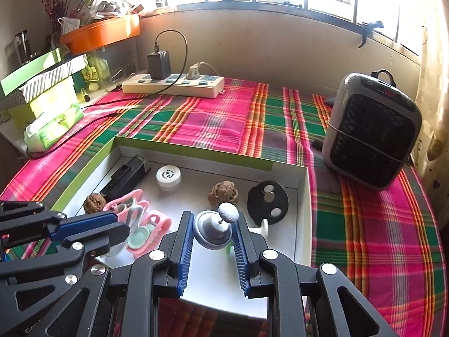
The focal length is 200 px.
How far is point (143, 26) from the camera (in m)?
0.491
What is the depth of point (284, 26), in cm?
37.7
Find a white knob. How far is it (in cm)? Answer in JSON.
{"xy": [227, 211], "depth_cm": 10.1}
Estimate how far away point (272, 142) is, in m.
0.270
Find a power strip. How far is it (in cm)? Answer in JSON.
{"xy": [205, 86], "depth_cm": 37.0}
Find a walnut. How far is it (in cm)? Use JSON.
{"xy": [225, 191], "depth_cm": 17.5}
